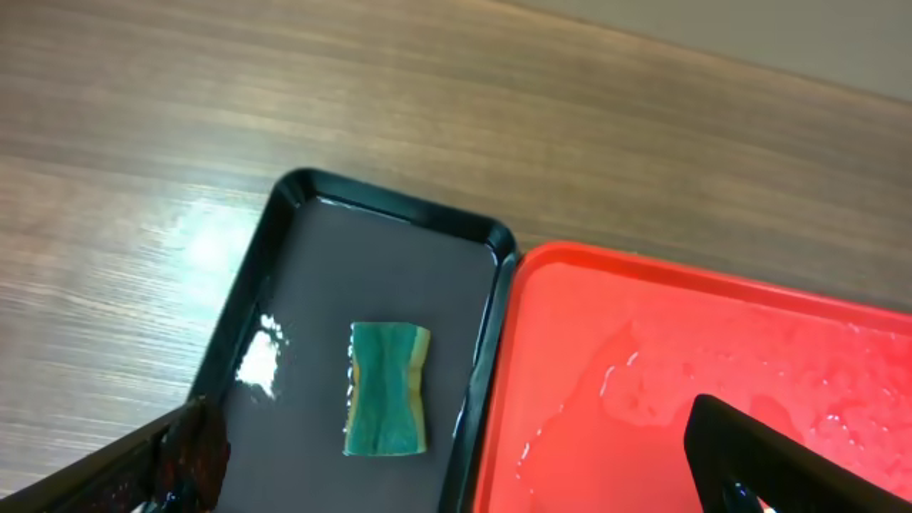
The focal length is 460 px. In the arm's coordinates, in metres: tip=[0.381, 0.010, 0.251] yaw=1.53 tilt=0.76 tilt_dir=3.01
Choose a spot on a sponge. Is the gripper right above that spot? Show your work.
Sponge: pixel (388, 388)
Spot straight below the gripper: (424, 407)
Error right in the image ≈ -0.026 m
Error up in the image ≈ 0.013 m
Image right, in the arm's axes = (cos(yaw), sin(yaw)) = (cos(1.53), sin(1.53)) = (0.041, 0.999)
Image up, in the arm's axes = (-sin(yaw), cos(yaw)) = (-0.999, 0.041)
Move = error right × image right + error up × image up = -0.026 × (0.041, 0.999) + 0.013 × (-0.999, 0.041) = (-0.014, -0.025) m
Goal = tip + move = (0.381, 0.010) + (-0.014, -0.025) = (0.367, -0.015) m
Distance to move = √((-0.014)² + (-0.025)²) = 0.029 m
Lined up (within 0.02 m)? 0.029 ≥ 0.02, so no
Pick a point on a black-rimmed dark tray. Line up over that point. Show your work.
Black-rimmed dark tray: pixel (285, 328)
Spot straight below the gripper: (424, 407)
Error right in the image ≈ -0.107 m
Error up in the image ≈ 0.056 m
Image right, in the arm's axes = (cos(yaw), sin(yaw)) = (cos(1.53), sin(1.53)) = (0.041, 0.999)
Image up, in the arm's axes = (-sin(yaw), cos(yaw)) = (-0.999, 0.041)
Move = error right × image right + error up × image up = -0.107 × (0.041, 0.999) + 0.056 × (-0.999, 0.041) = (-0.060, -0.105) m
Goal = tip + move = (0.381, 0.010) + (-0.060, -0.105) = (0.321, -0.095) m
Distance to move = √((-0.060)² + (-0.105)²) = 0.121 m
Already lined up (within 0.02 m)? 0.121 ≥ 0.02, so no
